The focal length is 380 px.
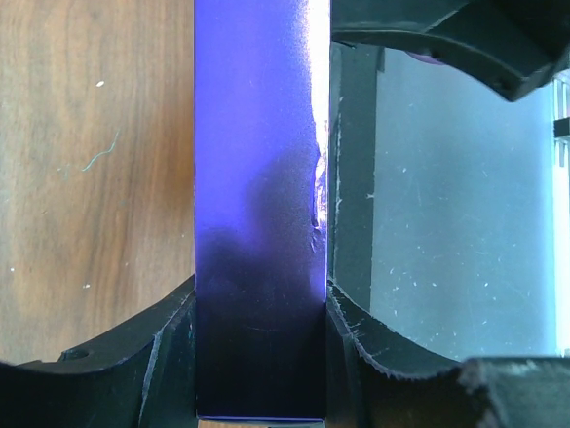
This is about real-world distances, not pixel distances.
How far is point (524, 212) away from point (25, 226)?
606mm

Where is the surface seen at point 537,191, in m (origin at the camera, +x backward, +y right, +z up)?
(-0.574, 0.385, 0.034)

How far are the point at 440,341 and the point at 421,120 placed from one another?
26.5cm

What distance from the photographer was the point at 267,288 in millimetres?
110

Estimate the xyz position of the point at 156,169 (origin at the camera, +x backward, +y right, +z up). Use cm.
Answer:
(-30.2, -10.2, 3.6)

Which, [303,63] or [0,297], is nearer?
[303,63]

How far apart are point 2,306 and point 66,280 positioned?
3.9cm

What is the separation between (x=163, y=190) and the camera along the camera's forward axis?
0.995ft

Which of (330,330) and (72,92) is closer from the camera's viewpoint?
(330,330)

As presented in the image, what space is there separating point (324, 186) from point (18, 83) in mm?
258

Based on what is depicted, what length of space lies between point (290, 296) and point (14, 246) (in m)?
0.23

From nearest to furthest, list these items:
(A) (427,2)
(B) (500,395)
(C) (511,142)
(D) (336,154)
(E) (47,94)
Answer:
(B) (500,395) → (A) (427,2) → (E) (47,94) → (D) (336,154) → (C) (511,142)

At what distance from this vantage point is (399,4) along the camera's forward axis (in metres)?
0.15

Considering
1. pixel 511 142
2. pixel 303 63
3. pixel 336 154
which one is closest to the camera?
pixel 303 63

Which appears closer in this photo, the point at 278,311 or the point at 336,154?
the point at 278,311

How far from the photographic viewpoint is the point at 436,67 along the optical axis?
1.569ft

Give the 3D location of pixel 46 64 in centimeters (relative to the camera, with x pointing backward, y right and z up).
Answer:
(-26.8, -17.0, 10.6)

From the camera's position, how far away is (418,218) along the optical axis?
442 millimetres

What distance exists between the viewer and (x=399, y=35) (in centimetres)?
15.5

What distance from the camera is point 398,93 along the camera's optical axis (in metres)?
0.44

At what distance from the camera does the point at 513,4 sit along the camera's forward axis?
139 millimetres

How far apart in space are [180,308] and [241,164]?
0.04 meters

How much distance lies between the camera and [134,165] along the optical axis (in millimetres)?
294
